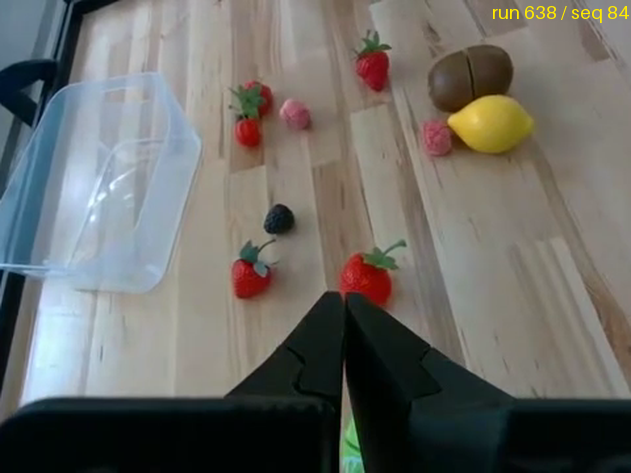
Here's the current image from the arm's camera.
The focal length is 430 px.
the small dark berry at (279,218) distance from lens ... 0.349 m.
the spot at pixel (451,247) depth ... 0.314 m.
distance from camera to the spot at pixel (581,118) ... 0.327 m.
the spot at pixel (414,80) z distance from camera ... 0.390 m.
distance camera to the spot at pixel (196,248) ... 0.379 m.
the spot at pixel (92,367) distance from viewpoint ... 0.356 m.
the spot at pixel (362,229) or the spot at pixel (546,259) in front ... The spot at pixel (546,259).
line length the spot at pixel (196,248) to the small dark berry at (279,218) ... 0.086 m.
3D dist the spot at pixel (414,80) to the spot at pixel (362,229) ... 0.155 m.
